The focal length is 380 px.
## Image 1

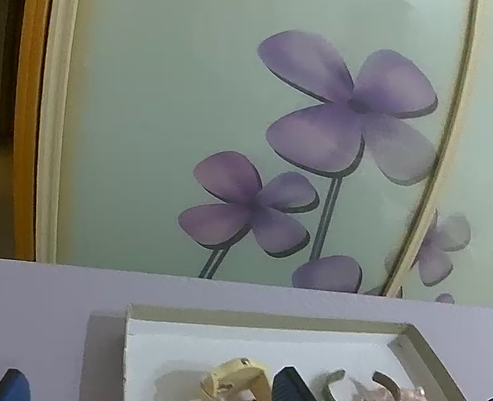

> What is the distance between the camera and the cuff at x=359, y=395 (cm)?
28.5 cm.
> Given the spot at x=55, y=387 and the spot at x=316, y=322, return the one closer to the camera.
The spot at x=55, y=387.
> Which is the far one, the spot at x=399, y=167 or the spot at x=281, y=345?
The spot at x=399, y=167.
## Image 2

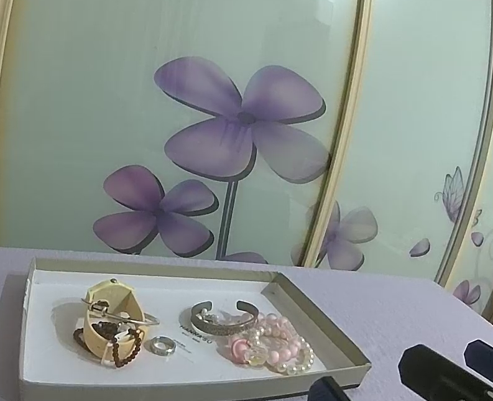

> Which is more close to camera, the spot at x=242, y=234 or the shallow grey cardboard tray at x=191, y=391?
The shallow grey cardboard tray at x=191, y=391.
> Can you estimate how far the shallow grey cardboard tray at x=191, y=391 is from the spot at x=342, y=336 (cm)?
18.4 cm.
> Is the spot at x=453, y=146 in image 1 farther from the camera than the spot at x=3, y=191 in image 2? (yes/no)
Yes.
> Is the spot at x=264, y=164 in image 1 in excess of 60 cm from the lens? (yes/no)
Yes.
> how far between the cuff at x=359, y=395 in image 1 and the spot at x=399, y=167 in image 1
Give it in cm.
61.9 cm.
